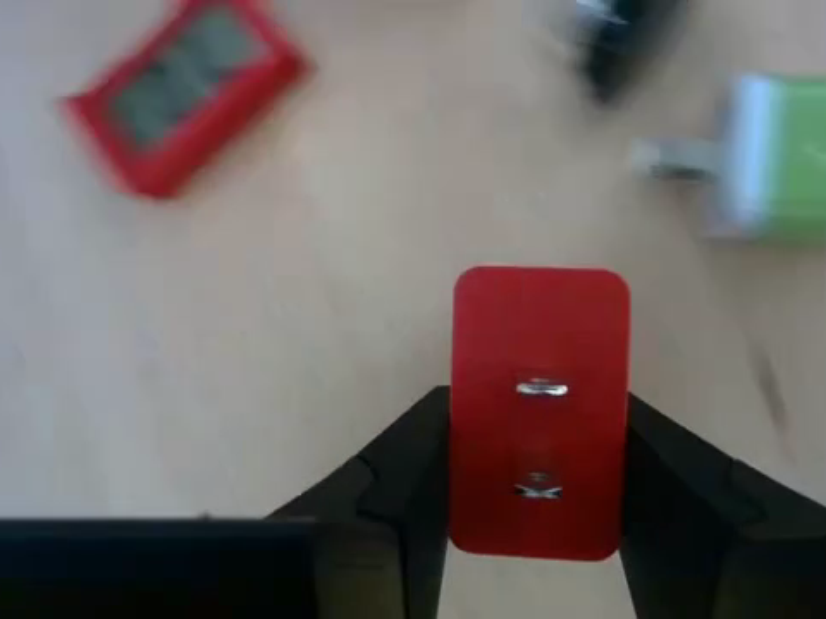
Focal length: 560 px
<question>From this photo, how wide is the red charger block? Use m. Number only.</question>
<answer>0.027</answer>
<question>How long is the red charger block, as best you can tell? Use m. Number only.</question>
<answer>0.044</answer>
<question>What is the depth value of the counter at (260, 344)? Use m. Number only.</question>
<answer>0.163</answer>
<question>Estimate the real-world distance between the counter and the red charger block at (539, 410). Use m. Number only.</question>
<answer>0.107</answer>
